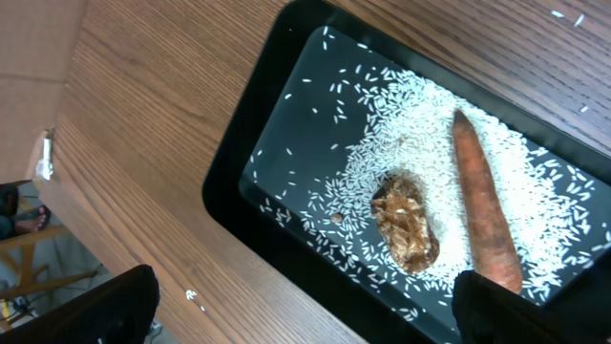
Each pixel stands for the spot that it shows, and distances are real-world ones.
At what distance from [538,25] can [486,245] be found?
0.138 m

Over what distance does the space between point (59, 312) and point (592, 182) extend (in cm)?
26.1

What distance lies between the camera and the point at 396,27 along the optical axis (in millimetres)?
217

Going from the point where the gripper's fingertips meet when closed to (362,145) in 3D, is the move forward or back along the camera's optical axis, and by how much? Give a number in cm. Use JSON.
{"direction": "forward", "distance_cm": 14.4}

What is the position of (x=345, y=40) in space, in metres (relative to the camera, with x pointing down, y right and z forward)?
(-0.098, 0.029, 0.229)

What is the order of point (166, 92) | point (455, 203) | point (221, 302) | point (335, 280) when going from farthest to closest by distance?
point (221, 302) > point (166, 92) > point (335, 280) > point (455, 203)

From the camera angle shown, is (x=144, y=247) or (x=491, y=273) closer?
(x=491, y=273)

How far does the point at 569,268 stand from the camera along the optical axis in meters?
0.203

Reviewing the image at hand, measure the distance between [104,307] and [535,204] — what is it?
0.238 metres

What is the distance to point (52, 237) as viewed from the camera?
5.776 feet

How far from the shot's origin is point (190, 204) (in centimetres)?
32.2

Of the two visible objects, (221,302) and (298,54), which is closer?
(298,54)

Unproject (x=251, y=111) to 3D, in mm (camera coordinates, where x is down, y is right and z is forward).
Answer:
(-49, -43, 246)

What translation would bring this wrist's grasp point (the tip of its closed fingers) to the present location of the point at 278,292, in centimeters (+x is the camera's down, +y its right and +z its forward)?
(8.3, -2.6, 20.6)

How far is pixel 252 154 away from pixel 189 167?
0.078m

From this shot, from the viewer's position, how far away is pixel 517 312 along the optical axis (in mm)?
68

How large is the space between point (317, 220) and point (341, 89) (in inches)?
4.34

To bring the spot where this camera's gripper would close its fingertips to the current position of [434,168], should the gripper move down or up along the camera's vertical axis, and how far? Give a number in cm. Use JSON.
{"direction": "up", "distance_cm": 3.7}

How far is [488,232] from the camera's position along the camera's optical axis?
0.641ft

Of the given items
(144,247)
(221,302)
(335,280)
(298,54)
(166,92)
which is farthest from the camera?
(144,247)

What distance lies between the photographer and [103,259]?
0.399 metres

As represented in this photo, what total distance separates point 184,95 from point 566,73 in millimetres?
297

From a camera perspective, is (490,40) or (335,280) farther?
(335,280)

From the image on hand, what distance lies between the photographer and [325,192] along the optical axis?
25.9cm

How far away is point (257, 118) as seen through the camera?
0.255 metres

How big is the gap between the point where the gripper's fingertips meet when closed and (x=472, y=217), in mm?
153

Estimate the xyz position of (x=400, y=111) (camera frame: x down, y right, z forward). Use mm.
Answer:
(-44, 68, 224)
